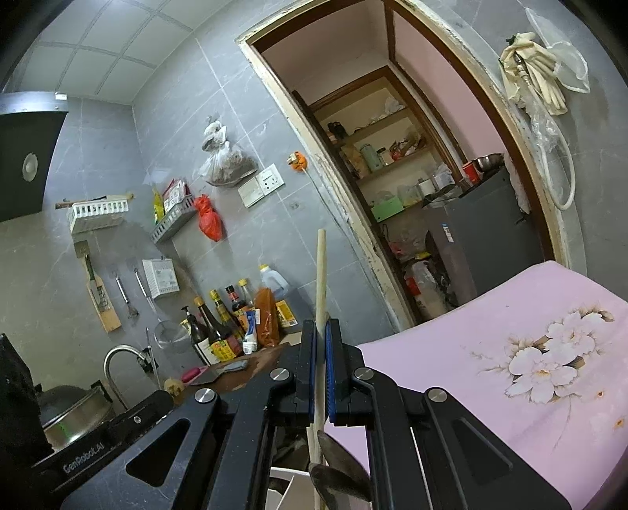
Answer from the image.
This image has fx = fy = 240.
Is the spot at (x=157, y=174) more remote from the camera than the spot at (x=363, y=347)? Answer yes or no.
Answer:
yes
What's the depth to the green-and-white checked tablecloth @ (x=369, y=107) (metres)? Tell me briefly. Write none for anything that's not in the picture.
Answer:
none
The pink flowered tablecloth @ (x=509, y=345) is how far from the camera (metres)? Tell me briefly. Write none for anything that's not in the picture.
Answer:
0.241 meters or so.
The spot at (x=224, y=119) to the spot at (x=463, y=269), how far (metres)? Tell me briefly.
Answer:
Looks like 1.320 meters.
